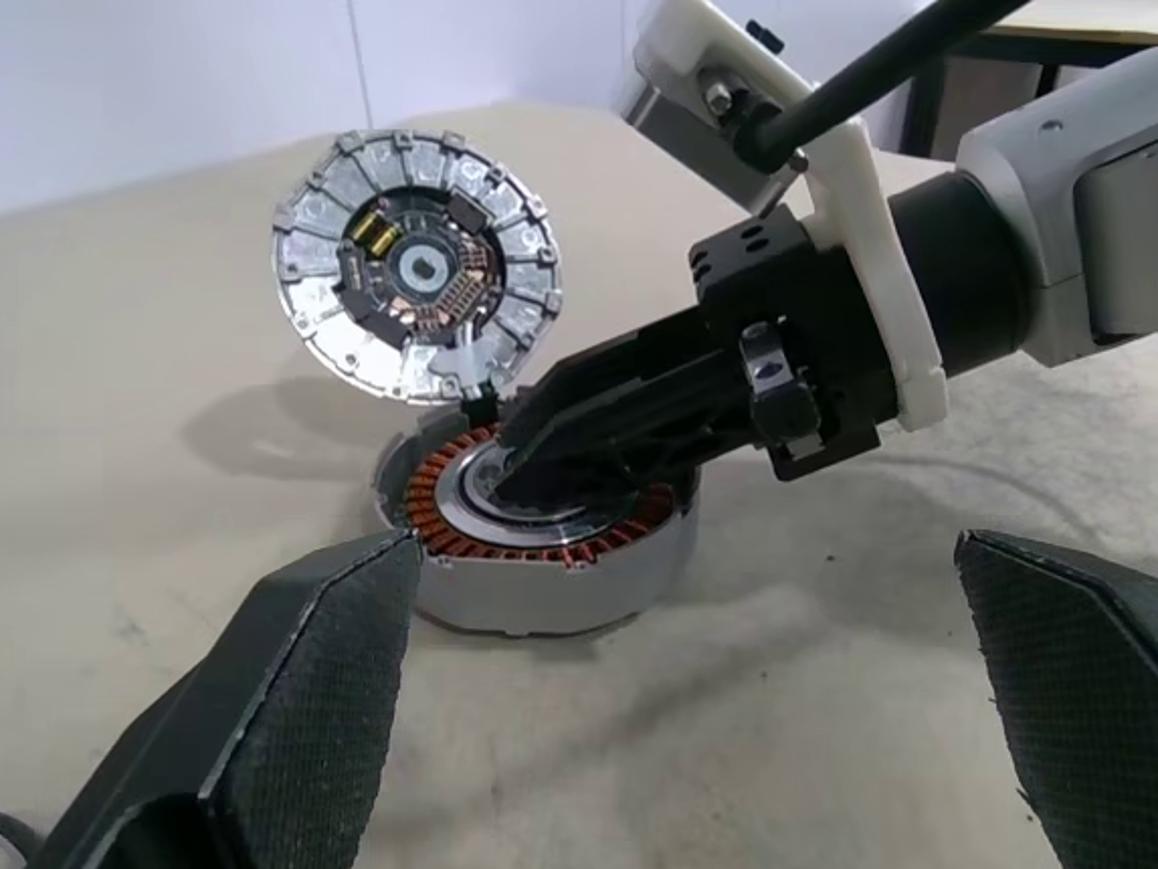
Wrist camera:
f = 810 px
Tell me the distance from the camera to the lid. (in centimetres) No need to be exact. Number only.
Answer: 25
The lid width in centimetres? No need to be exact. Number only.
Answer: 8
